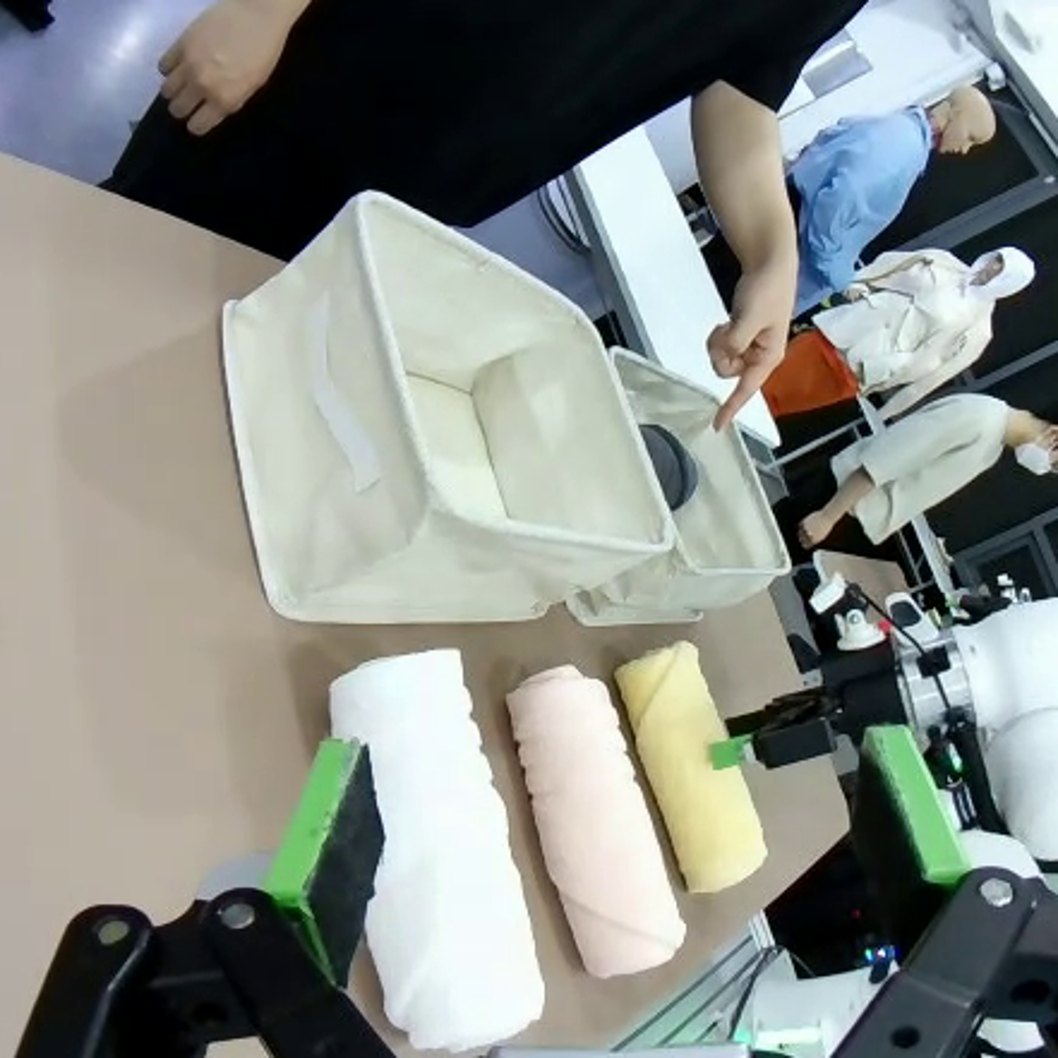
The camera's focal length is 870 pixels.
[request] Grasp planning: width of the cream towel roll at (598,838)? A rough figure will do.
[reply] 7 cm.
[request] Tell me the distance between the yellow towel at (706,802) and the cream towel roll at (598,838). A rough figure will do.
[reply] 17 cm.
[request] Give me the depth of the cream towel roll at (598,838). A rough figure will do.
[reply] 54 cm.
